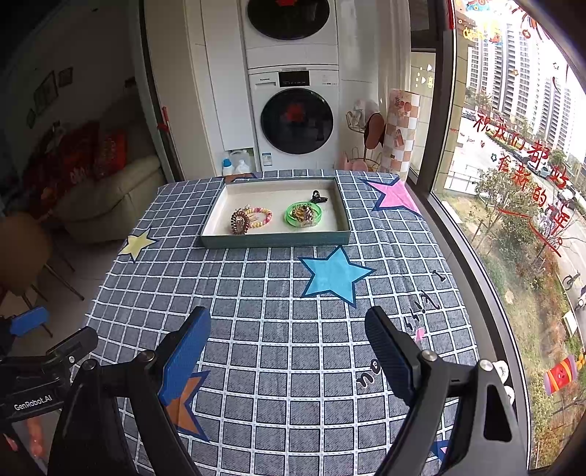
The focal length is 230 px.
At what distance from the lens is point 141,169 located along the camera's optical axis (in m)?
1.123

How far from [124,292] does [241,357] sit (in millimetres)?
297

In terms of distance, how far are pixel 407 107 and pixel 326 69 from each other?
618 millimetres

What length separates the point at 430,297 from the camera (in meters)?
0.322

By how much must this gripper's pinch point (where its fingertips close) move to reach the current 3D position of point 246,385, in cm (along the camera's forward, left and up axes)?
(12.9, 5.5, -14.5)

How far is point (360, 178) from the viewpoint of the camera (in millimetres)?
602

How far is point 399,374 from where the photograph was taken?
0.070m

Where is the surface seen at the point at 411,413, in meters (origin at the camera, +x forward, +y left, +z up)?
(0.046, -0.037, -0.049)

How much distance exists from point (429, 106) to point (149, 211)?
1.474 metres

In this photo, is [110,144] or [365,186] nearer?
[365,186]

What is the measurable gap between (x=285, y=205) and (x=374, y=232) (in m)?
0.213

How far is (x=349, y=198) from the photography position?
535mm

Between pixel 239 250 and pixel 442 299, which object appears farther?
pixel 239 250

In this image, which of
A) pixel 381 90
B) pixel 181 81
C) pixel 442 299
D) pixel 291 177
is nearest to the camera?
pixel 442 299

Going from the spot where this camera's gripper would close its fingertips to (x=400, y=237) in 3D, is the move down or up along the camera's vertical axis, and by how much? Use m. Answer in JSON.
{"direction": "up", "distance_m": 0.062}

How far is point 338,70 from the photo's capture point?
3.549 feet

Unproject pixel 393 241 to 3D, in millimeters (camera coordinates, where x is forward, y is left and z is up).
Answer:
(422, -215, 18)

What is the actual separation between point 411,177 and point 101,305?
5.634ft

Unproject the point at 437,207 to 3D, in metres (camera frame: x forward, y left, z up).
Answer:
(1.098, -0.887, 0.253)

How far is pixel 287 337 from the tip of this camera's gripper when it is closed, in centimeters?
19.8

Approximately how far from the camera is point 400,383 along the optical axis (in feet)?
0.219

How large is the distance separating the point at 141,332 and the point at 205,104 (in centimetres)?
134.1

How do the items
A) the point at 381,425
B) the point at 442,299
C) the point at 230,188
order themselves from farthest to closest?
the point at 230,188
the point at 442,299
the point at 381,425

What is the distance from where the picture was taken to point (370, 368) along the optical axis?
0.858 feet

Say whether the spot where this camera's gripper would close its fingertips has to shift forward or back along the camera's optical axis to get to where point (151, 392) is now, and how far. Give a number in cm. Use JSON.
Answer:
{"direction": "back", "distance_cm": 7.6}

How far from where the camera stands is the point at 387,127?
0.998 meters

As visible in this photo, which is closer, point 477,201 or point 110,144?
point 477,201
